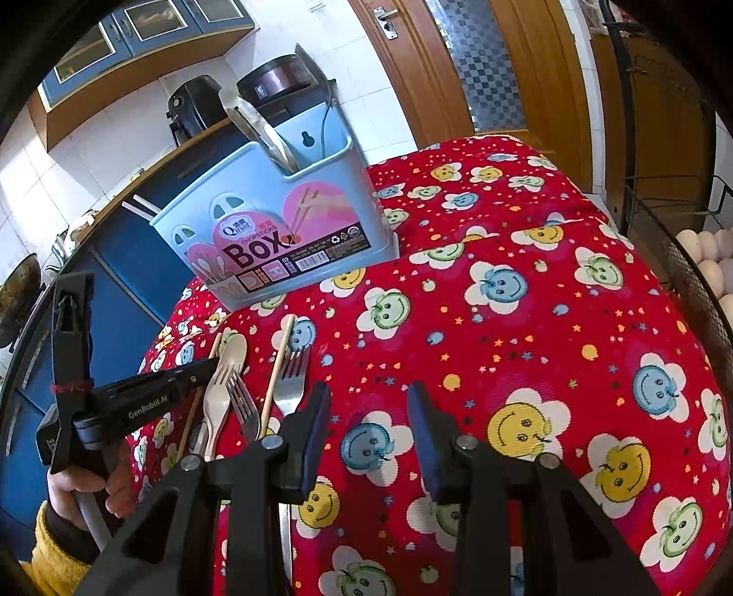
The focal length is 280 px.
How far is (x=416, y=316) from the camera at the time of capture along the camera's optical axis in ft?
0.56

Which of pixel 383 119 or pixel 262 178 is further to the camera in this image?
pixel 383 119

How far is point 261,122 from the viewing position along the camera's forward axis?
0.596 feet

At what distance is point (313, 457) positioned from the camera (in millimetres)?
77

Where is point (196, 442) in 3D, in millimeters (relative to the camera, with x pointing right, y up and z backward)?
(-132, -95, -173)

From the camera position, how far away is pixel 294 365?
190mm

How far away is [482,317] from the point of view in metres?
0.15

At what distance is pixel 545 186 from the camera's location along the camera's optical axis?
210 millimetres

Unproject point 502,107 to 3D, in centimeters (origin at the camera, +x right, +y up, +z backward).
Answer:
(58.4, 91.4, -85.3)

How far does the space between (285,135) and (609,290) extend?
0.858 feet

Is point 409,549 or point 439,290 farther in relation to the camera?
point 439,290

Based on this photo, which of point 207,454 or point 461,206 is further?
point 461,206

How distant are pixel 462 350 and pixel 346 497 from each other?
0.10 meters

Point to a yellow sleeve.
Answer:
[51, 555]

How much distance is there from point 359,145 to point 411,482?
1.53 m

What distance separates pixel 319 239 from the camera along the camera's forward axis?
20.4 cm

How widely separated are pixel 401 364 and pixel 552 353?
0.08 meters

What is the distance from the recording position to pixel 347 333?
189 millimetres
